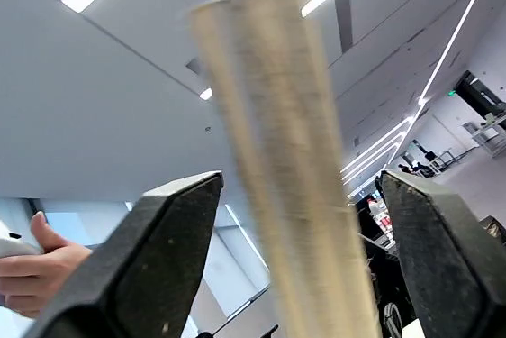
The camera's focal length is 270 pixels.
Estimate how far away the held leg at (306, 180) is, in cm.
9.2
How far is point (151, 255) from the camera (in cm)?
6.1
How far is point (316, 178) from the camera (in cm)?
9.1
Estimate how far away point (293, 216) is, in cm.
9.3
